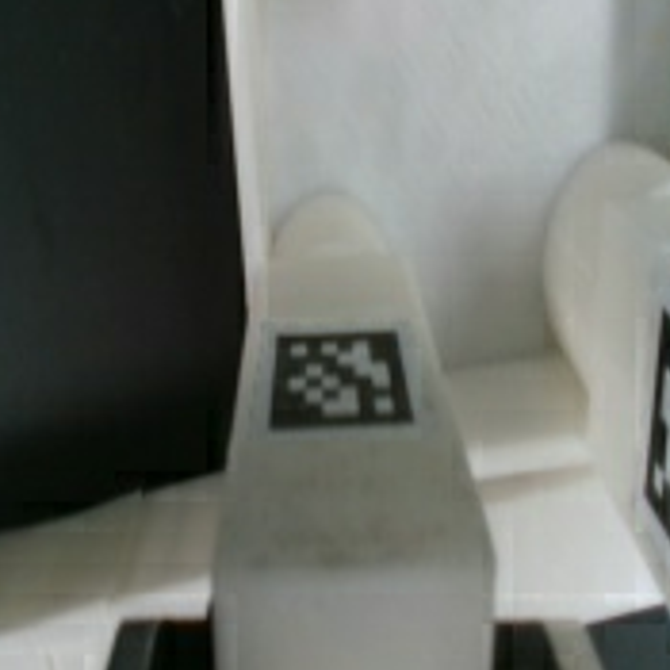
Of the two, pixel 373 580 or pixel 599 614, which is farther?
pixel 599 614

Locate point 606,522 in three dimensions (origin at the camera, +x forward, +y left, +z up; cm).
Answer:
(13.5, -5.9, -2.3)

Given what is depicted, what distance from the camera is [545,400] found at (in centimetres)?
14.2

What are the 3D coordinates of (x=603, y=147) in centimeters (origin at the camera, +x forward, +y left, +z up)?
(14.9, -6.4, 2.5)

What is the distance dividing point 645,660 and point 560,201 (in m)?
0.083

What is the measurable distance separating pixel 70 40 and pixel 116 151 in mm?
17

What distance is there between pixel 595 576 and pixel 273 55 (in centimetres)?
9.9

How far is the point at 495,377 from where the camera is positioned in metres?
0.151

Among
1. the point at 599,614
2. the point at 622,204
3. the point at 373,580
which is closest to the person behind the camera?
the point at 373,580

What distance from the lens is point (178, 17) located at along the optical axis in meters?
0.141

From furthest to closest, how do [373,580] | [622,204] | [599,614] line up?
[599,614] > [622,204] > [373,580]

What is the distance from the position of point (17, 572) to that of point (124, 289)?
4.8cm

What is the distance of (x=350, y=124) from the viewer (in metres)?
0.146

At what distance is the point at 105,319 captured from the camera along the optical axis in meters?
0.153

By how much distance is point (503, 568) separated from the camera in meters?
0.136

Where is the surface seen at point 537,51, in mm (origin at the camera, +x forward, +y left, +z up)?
(145, -48, 37)

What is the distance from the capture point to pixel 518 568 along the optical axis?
0.136 meters

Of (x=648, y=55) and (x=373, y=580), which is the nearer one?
(x=373, y=580)

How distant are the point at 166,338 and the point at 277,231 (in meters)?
0.033

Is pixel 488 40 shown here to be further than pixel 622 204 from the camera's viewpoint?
Yes

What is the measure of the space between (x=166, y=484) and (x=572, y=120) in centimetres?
11.5

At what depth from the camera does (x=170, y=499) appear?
156mm

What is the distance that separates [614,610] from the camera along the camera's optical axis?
0.139m
